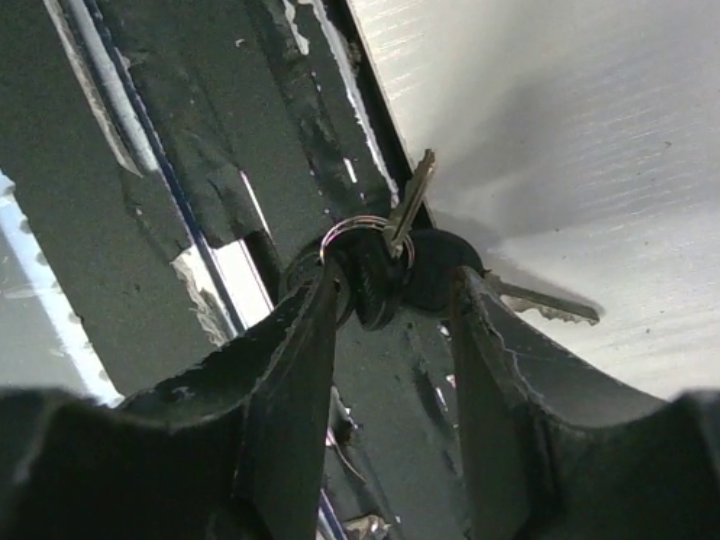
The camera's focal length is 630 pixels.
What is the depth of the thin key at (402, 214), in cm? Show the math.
Actual span ≈ 2.7 cm
Edges: (388, 251), (428, 150)
Span in pixels = √((428 - 388)² + (251 - 150)²) = 109 px
Depth = focal length · actual span / span in pixels = 630 · 2.7 / 109 = 15.6 cm
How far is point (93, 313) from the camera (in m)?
0.194
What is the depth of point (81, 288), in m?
0.192
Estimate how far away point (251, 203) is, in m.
0.171
